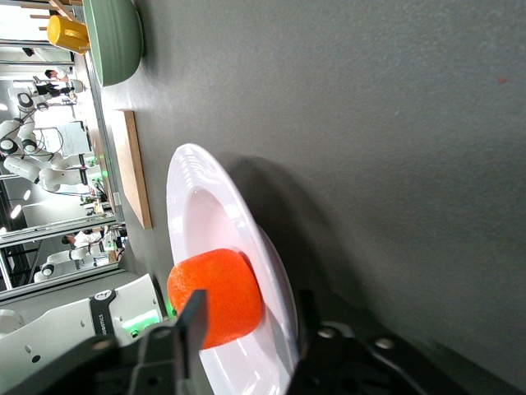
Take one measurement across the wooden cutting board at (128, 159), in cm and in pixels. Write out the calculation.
Actual size: about 22.6 cm
Edge pixels: (120, 110), (139, 220)
Size in pixels = sqrt((139 - 120)^2 + (220 - 110)^2) = 112 px
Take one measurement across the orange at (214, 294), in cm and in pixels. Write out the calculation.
Actual size: about 5.6 cm
Edge pixels: (198, 255), (233, 339)
Size in pixels = sqrt((233 - 198)^2 + (339 - 255)^2) = 91 px
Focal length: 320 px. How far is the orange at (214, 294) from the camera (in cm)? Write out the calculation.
Depth = focal length * actual size / size in pixels = 320 * 5.6 / 91 = 19.7 cm
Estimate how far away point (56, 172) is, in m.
2.14
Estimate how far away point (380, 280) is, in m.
0.13
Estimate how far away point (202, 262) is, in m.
0.20
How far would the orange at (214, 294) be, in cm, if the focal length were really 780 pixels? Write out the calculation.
Depth = focal length * actual size / size in pixels = 780 * 5.6 / 91 = 48.0 cm
